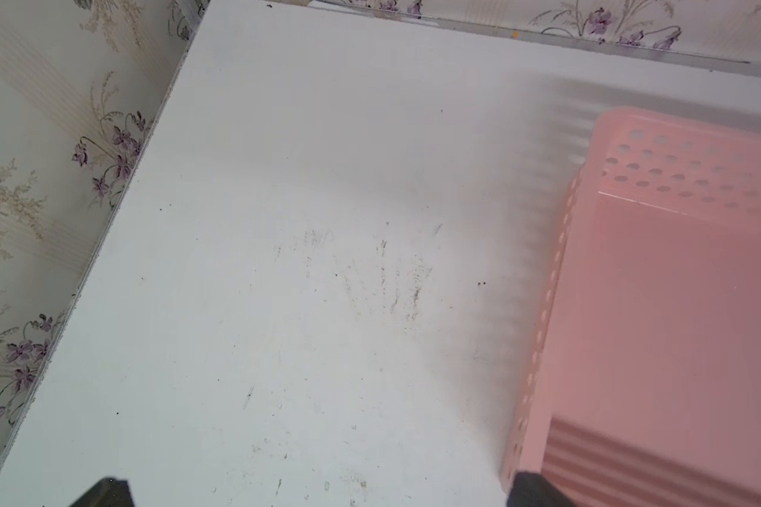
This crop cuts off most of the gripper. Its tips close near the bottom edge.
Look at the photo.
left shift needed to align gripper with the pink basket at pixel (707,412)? no
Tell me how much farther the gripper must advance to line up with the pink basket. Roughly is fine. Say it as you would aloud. six inches
